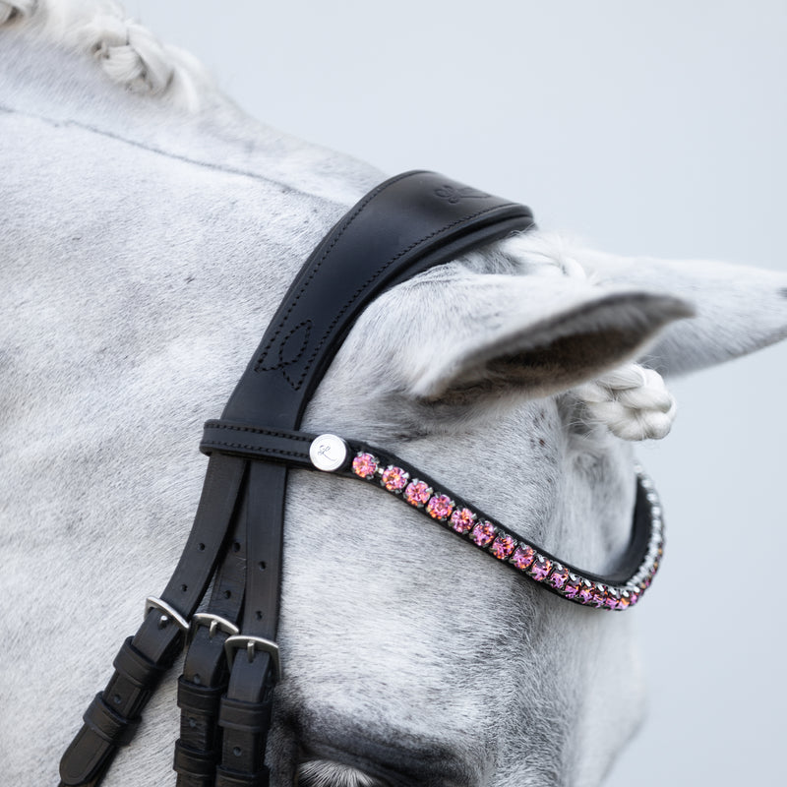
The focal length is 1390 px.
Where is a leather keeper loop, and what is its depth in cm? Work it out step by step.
Position in the image: (109, 722)
Endpoints: (88, 706), (130, 739)
Span in the image = √((130 - 88)² + (739 - 706)²) = 53 px
Real span ≈ 2.4 cm
Depth = focal length × real span / span in the image = 1390 × 2.4 / 53 = 62.9 cm
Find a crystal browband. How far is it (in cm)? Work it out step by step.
Position in the image: (460, 512)
Endpoints: (209, 421), (653, 575)
Span in the image = √((653 - 209)² + (575 - 421)²) = 470 px
Real span ≈ 20.8 cm
Depth = focal length × real span / span in the image = 1390 × 20.8 / 470 = 61.5 cm
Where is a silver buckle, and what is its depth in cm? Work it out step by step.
Position in the image: (252, 648)
Endpoints: (226, 640), (280, 661)
Span in the image = √((280 - 226)² + (661 - 640)²) = 58 px
Real span ≈ 2.5 cm
Depth = focal length × real span / span in the image = 1390 × 2.5 / 58 = 59.9 cm
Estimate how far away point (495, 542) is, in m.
0.61
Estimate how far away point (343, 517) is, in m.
0.62
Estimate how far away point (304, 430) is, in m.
0.62
